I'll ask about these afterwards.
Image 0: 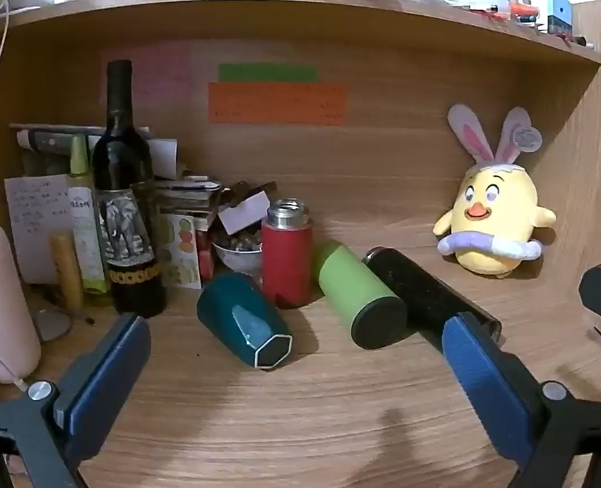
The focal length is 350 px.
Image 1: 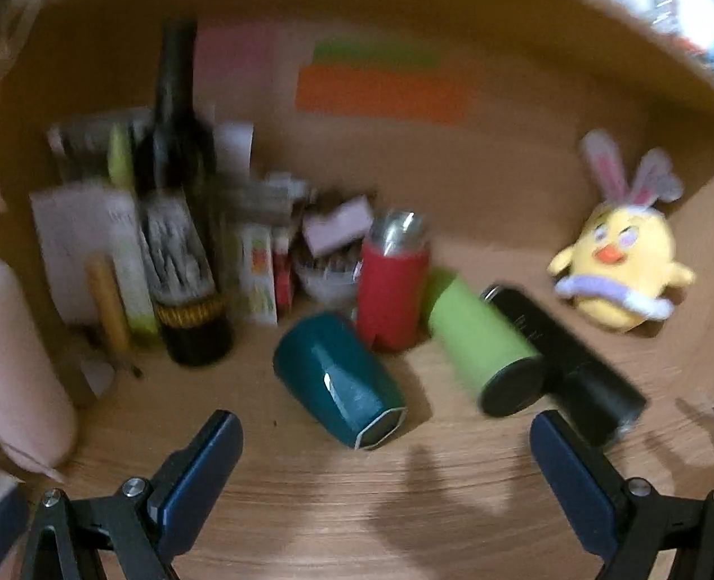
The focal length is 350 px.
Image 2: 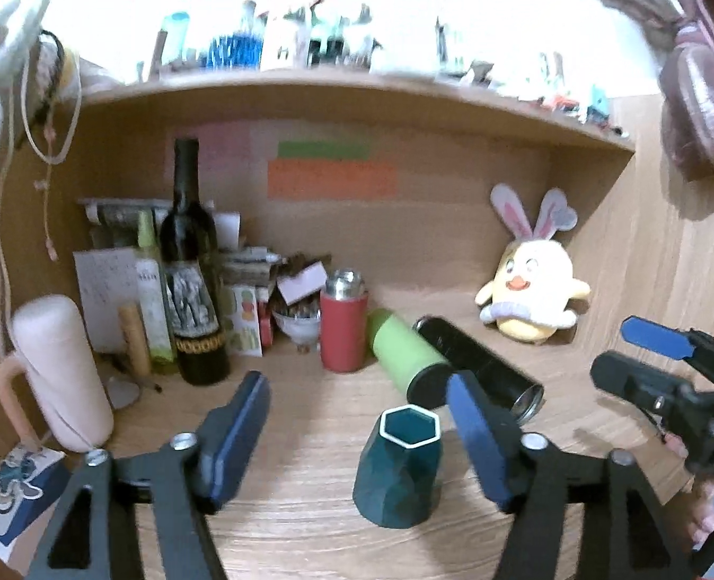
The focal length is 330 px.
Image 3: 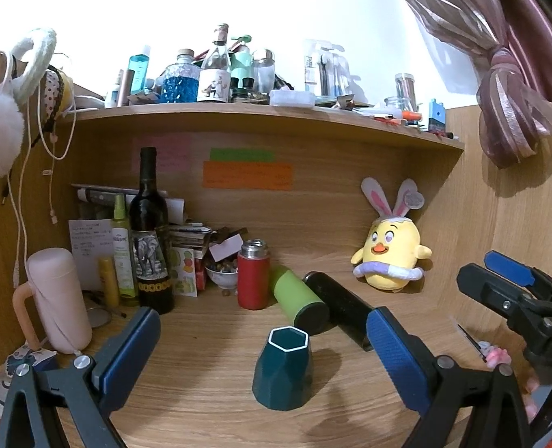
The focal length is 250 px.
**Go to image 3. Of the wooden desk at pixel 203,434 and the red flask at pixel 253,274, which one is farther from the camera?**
The red flask.

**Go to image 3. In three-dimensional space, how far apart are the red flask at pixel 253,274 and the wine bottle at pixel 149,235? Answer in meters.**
0.191 metres.

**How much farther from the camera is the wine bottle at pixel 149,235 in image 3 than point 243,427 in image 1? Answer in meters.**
0.121 metres.

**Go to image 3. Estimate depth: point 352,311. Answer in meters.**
0.368 metres.

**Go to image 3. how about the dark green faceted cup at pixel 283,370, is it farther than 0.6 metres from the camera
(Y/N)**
N.

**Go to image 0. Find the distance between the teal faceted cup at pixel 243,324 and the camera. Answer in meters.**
0.317 metres.

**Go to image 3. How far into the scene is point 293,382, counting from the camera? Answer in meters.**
0.226 metres.

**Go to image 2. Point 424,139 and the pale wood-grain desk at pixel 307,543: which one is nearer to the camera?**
The pale wood-grain desk at pixel 307,543.

